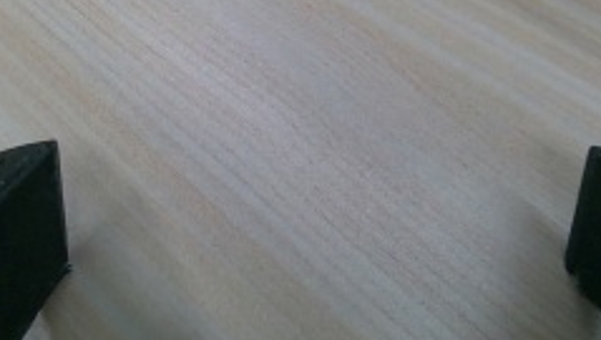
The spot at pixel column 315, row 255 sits 10.1 cm from the camera.
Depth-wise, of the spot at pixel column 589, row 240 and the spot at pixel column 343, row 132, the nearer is the spot at pixel column 589, row 240.
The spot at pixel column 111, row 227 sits 10.0 cm from the camera.
